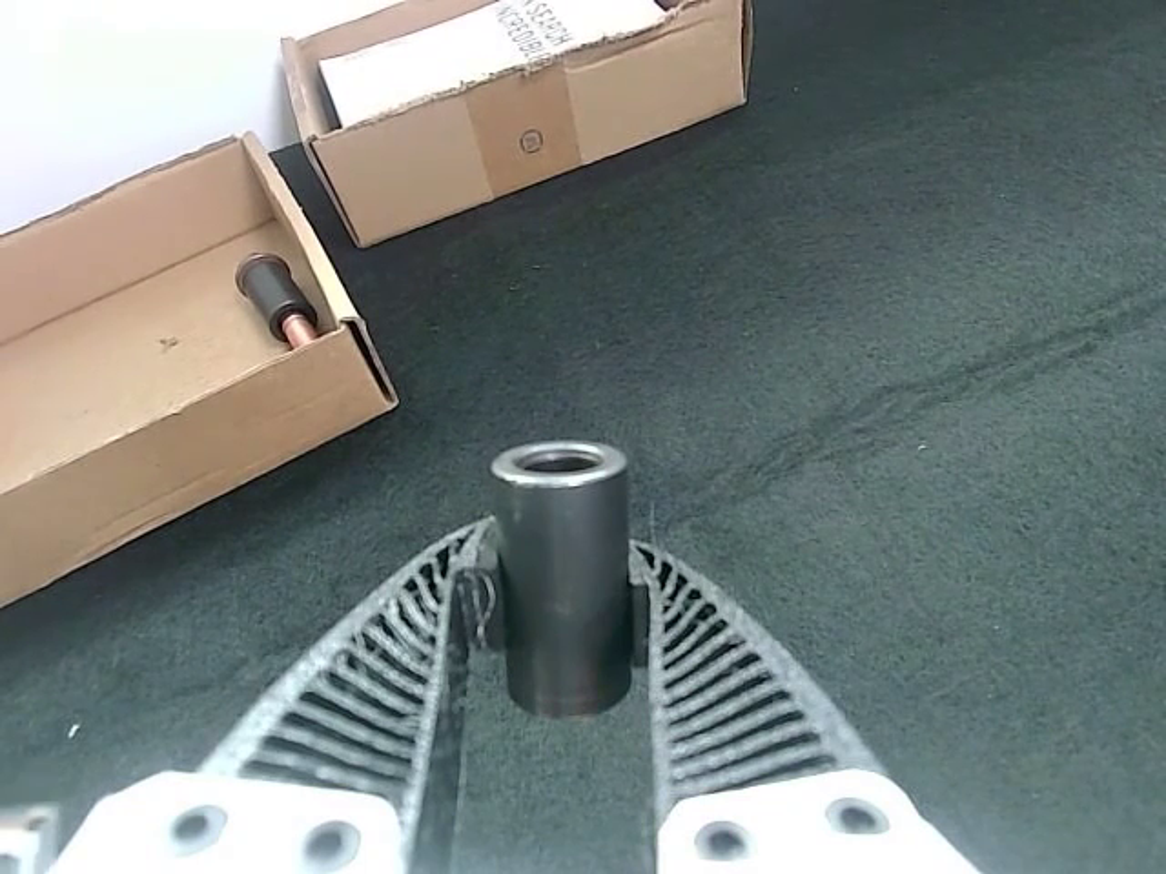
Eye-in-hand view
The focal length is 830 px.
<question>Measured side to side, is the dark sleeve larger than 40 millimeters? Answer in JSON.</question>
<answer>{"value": false}</answer>
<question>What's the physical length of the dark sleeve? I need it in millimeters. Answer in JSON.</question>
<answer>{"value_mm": 41}</answer>
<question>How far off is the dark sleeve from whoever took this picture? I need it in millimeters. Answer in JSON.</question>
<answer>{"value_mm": 119}</answer>
